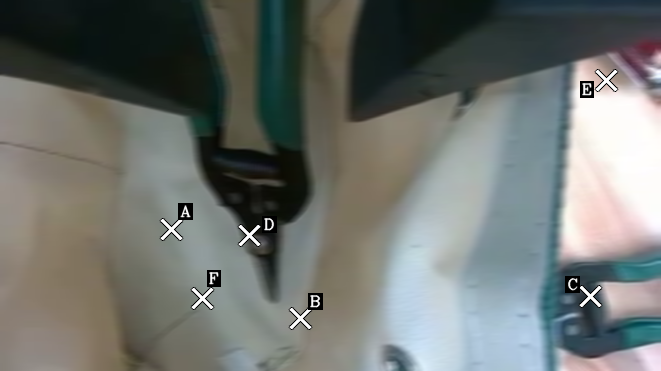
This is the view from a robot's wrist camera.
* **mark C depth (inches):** 8.7
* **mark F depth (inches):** 7.5
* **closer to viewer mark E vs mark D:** mark D
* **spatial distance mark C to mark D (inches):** 6.8
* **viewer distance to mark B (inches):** 7.5
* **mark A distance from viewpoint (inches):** 7.5
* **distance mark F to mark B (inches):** 1.7
